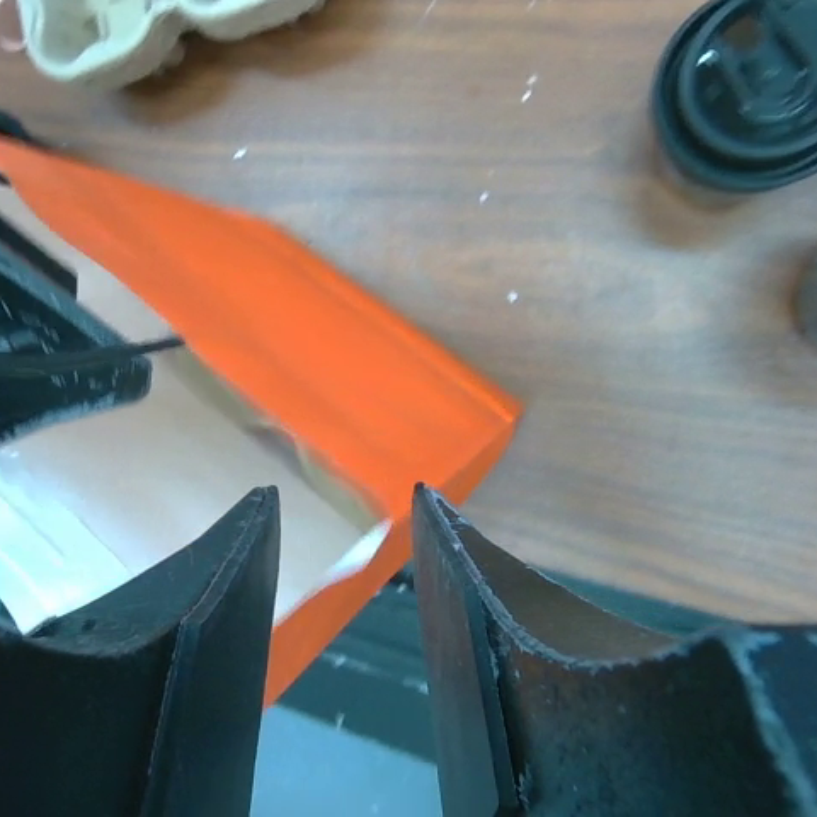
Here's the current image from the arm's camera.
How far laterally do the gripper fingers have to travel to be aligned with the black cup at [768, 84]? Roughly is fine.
Right by 18 centimeters
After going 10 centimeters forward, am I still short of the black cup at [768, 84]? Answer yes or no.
Yes
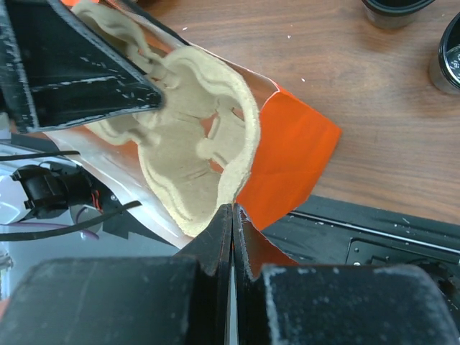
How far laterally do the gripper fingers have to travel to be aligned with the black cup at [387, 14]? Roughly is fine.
Right by 15 centimeters
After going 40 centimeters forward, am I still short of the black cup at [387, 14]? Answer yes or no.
No
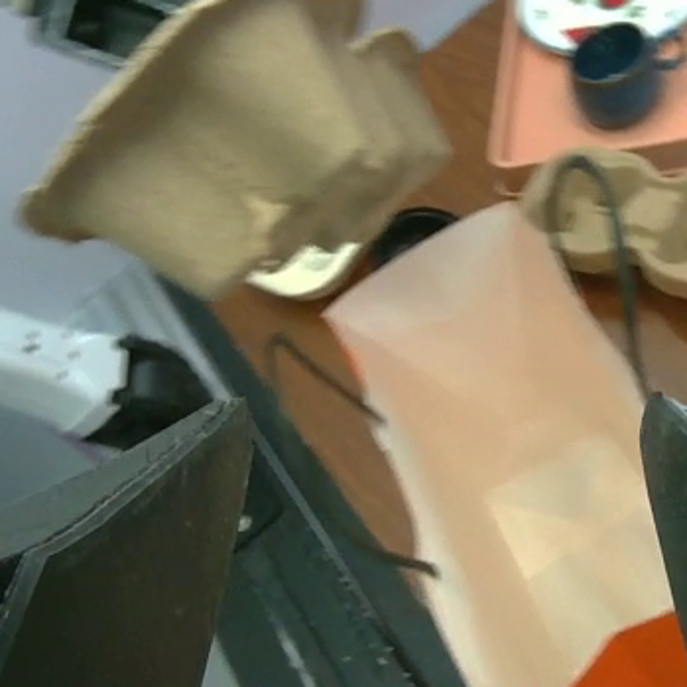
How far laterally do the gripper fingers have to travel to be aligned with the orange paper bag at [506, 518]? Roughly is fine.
Right by 4 centimeters
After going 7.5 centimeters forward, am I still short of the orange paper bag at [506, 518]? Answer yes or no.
Yes
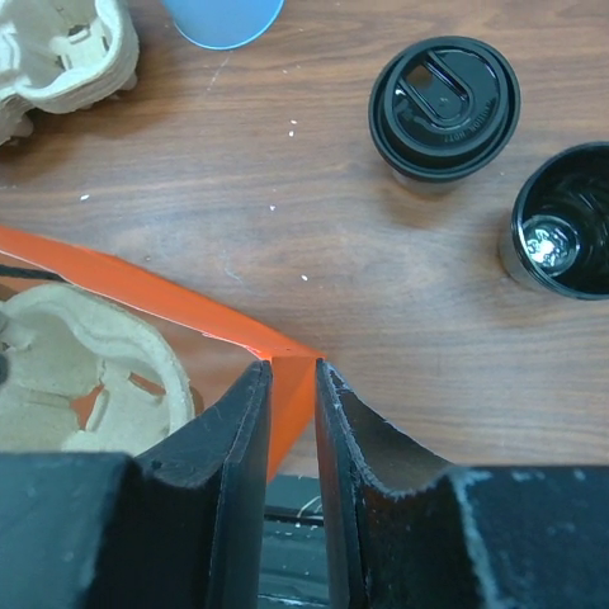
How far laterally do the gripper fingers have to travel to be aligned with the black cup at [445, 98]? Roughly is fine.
Right by 9 centimeters
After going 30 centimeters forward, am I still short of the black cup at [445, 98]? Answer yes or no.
No
